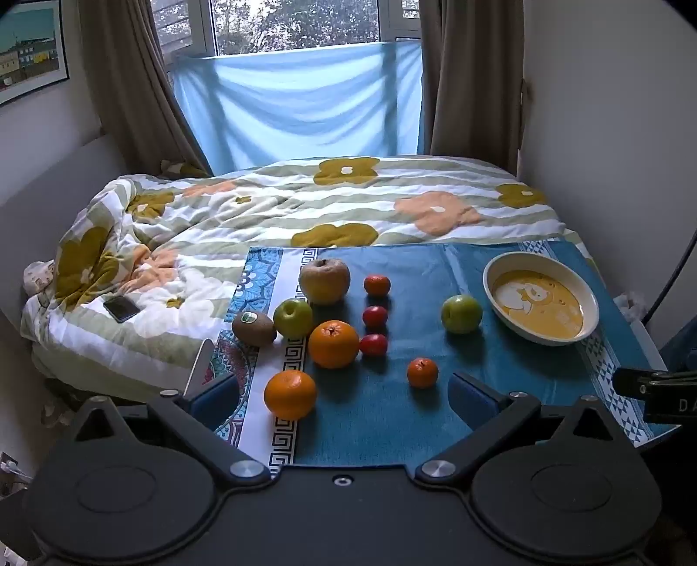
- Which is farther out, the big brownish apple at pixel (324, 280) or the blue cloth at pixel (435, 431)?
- the big brownish apple
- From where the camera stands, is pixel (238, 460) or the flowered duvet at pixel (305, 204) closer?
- pixel (238, 460)
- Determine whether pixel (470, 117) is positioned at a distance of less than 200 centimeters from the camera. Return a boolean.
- true
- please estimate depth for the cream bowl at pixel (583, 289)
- 42.2 centimeters
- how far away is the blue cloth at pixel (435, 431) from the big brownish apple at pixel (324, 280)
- 24.3 centimeters
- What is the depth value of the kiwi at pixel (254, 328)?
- 40.8 centimeters
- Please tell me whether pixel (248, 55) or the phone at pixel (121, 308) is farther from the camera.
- pixel (248, 55)
